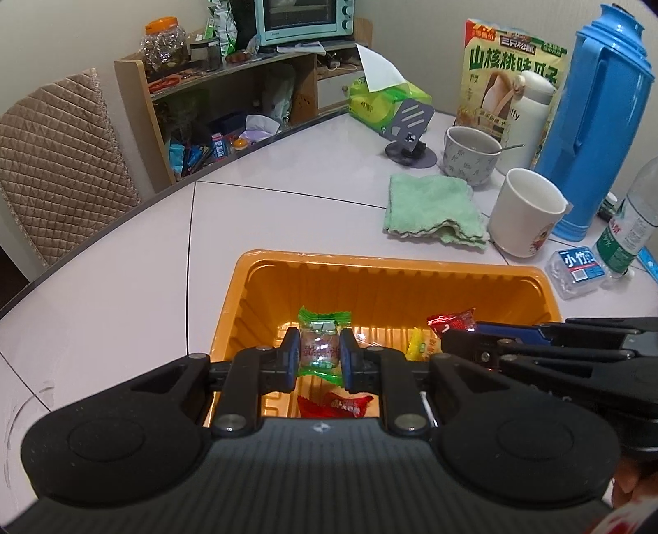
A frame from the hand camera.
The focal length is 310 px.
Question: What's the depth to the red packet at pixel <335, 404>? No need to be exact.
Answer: 21 cm

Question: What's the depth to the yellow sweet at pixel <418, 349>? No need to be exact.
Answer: 24 cm

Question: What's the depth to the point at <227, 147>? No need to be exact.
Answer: 97 cm

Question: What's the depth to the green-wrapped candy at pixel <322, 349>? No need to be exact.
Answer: 15 cm

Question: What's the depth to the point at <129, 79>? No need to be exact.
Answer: 65 cm

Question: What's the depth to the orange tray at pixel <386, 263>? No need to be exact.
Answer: 24 cm

